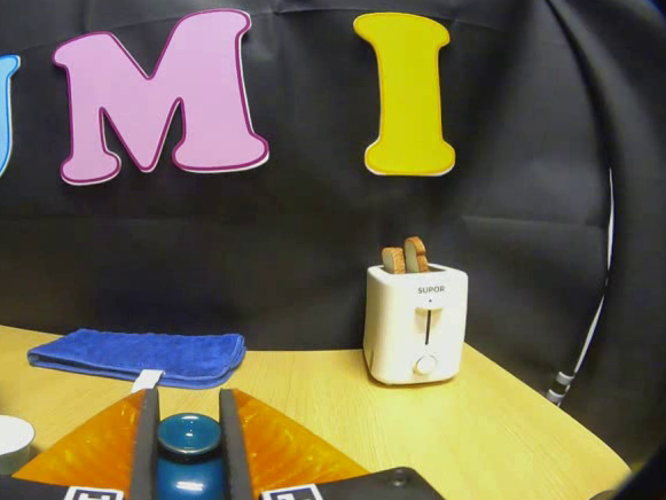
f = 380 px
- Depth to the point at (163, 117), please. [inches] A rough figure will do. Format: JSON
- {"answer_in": 21}
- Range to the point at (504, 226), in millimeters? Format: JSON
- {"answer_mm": 617}
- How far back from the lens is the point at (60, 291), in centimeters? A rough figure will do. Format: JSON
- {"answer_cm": 58}
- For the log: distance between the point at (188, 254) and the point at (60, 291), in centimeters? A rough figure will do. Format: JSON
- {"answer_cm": 30}
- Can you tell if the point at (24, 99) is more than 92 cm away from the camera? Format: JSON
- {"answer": false}
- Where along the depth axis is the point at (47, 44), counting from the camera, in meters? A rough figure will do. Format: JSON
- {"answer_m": 0.45}
